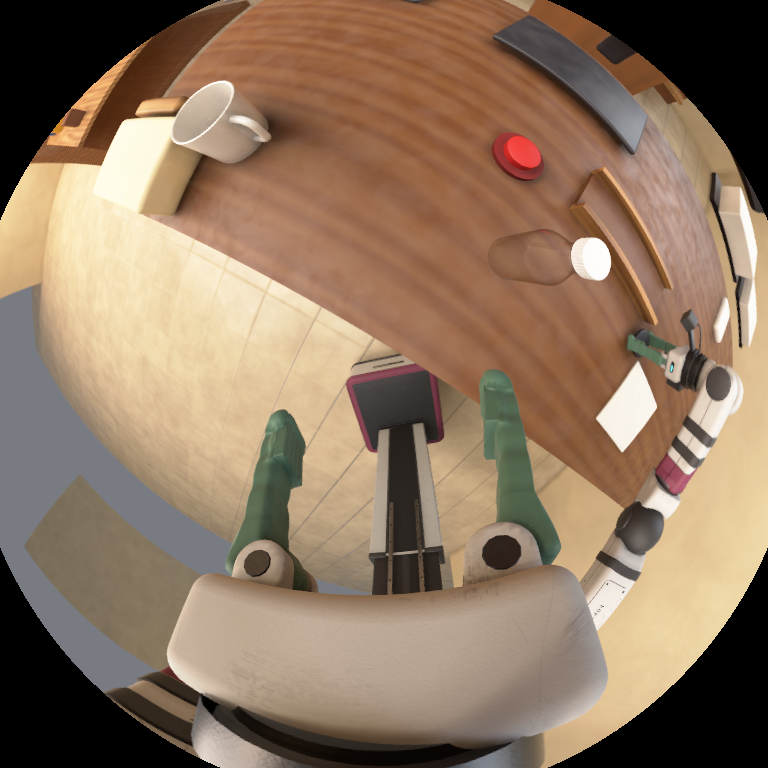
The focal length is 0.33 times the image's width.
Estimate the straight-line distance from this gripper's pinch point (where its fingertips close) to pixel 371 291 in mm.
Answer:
229

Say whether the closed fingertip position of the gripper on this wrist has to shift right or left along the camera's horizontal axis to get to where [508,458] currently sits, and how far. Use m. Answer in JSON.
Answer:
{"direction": "right", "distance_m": 0.039}

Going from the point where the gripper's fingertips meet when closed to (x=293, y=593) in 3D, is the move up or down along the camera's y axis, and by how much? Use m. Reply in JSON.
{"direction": "down", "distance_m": 0.027}

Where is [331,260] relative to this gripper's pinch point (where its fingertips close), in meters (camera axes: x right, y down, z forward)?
(-0.070, -0.178, 0.165)

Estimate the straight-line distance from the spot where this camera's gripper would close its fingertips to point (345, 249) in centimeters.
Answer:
25.3

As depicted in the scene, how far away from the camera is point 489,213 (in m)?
0.261

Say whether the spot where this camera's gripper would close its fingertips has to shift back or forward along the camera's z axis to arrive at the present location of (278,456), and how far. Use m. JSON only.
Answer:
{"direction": "back", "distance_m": 0.033}

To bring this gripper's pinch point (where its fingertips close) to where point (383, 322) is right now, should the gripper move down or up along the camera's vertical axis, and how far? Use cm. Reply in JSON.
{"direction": "up", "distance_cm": 9.9}

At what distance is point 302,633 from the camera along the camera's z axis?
1.04 inches

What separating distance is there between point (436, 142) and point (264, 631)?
424 mm

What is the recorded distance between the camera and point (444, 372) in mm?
364

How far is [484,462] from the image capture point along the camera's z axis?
1546 mm

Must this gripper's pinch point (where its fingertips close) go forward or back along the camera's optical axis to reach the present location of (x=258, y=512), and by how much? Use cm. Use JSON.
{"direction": "back", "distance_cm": 6.2}

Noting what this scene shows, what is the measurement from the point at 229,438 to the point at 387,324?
170.8 cm

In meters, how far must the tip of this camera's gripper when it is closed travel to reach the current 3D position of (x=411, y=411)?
0.981

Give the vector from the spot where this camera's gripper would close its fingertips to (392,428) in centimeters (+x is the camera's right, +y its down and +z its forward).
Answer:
(3.7, 18.5, 98.5)

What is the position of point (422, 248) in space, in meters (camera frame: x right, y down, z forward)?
(0.050, -0.175, 0.290)

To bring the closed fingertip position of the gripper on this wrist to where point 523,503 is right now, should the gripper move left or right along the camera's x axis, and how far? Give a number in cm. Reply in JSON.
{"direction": "right", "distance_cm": 3.7}

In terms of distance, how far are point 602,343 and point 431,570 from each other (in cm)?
63.3

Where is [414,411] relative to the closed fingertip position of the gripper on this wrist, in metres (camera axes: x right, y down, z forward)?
(0.134, 0.106, 0.968)
